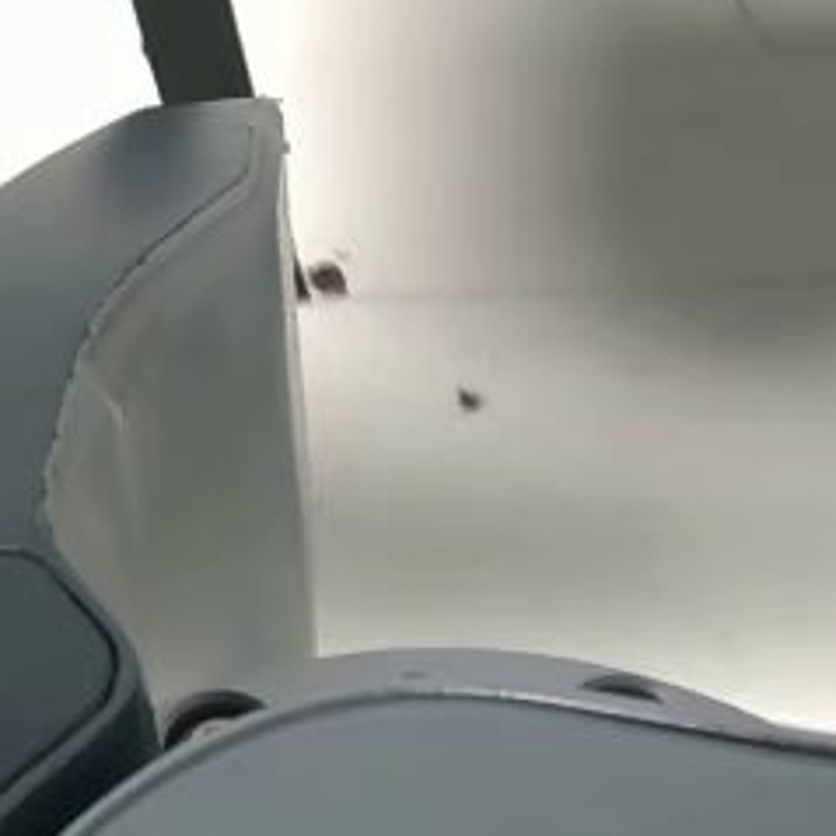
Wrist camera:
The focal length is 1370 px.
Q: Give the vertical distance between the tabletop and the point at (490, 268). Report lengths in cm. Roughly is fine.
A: 0 cm
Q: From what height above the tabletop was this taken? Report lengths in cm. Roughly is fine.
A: 24 cm
